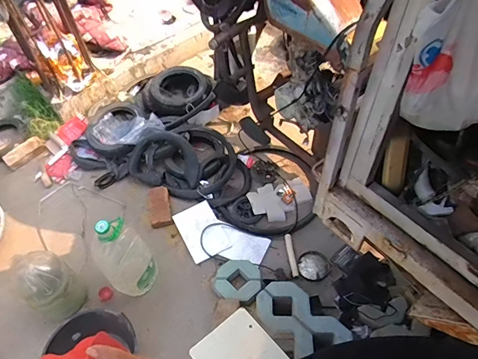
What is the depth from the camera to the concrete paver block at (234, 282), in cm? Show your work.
Opposite edges: (212, 282), (263, 282)
Actual size parallel to the image plane ≈ 23.5 cm
Size in pixels = 263 - 212 = 51 px
Focal length ≈ 380 px
Depth = focal length · actual size / size in pixels = 380 · 23.5 / 51 = 175.1 cm
